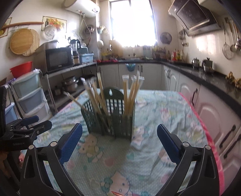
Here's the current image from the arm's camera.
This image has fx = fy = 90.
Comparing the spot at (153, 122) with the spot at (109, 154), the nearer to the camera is the spot at (109, 154).
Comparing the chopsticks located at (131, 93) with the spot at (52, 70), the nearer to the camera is the chopsticks located at (131, 93).
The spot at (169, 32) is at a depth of one hundred fifty centimetres.
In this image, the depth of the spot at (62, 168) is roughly four centimetres.
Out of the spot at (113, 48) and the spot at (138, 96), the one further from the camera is the spot at (113, 48).
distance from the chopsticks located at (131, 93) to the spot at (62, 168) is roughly twenty-eight centimetres
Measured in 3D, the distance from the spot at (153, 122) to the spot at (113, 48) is two hundred eleven centimetres.
